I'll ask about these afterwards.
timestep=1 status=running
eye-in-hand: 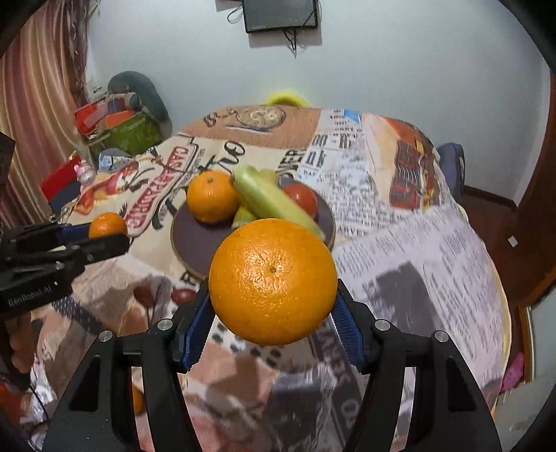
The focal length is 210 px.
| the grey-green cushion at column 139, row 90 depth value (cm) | 104.2 |
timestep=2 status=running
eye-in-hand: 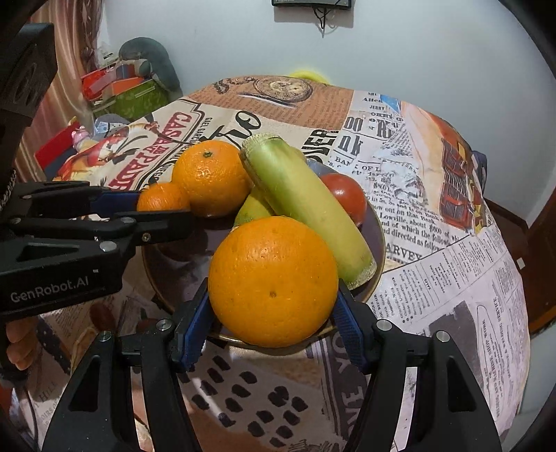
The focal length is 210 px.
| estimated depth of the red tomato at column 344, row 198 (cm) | 14.5 |
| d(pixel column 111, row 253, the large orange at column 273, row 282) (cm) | 6.3 |
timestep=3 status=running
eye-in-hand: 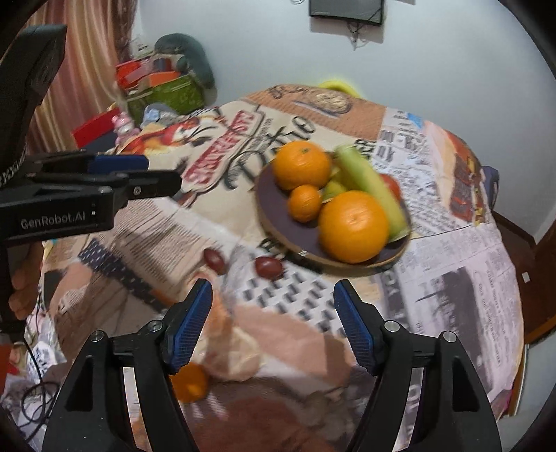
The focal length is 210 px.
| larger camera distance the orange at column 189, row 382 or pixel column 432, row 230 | pixel column 432, row 230 |
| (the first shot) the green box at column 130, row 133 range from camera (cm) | 112.4 |
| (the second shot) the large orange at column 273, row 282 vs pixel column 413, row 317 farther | pixel column 413, row 317 |
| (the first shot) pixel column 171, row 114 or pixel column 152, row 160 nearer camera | pixel column 152, row 160 |
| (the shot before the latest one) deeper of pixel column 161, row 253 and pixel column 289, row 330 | pixel column 161, row 253 |
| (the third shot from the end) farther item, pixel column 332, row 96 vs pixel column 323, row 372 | pixel column 332, row 96 |
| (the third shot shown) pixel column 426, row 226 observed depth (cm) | 22.4 |
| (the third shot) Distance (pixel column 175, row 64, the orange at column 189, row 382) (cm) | 163.7 |
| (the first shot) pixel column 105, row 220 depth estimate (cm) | 13.2 |
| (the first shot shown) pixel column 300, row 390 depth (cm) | 13.8 |
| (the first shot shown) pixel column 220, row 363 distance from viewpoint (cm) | 15.5 |
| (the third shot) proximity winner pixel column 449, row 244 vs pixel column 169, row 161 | pixel column 449, row 244 |
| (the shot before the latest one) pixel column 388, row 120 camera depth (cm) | 31.2 |
